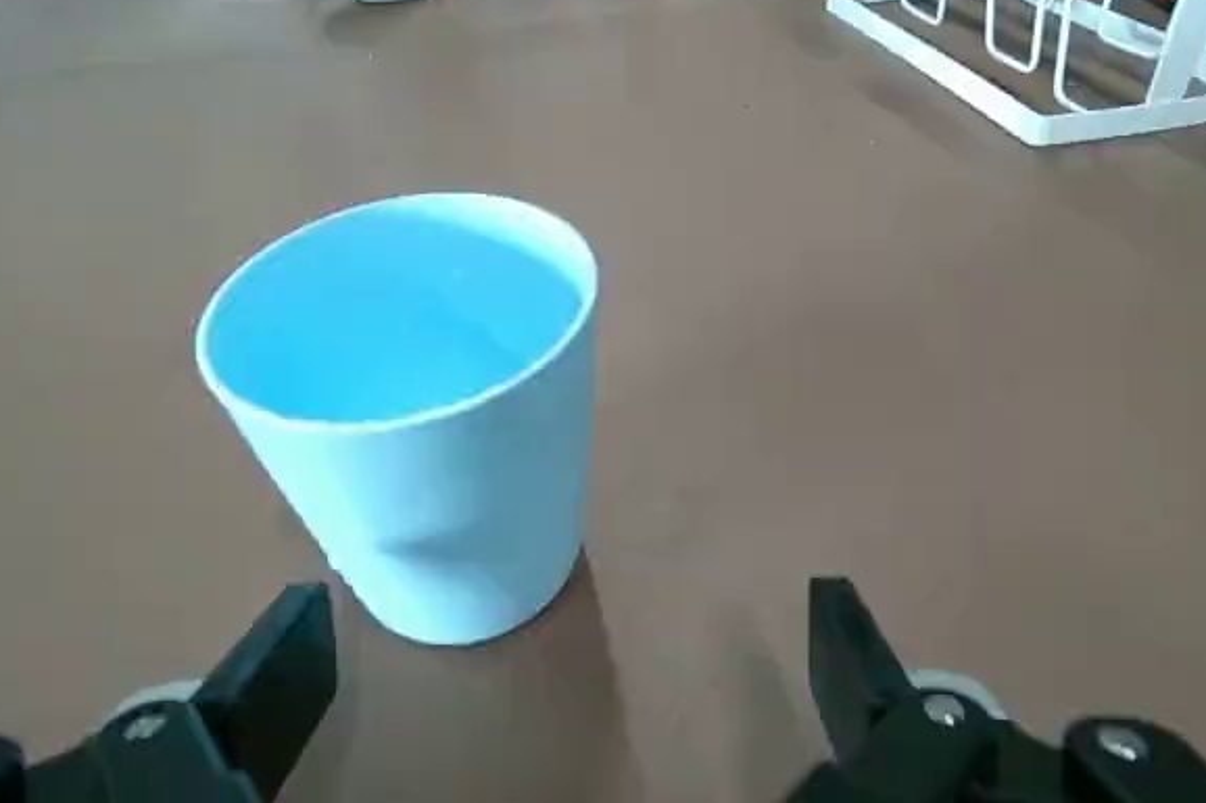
gripper opening for the blue cup at pixel [395, 353] (m):
0.070
true length of the blue cup at pixel [395, 353] (m):
0.099
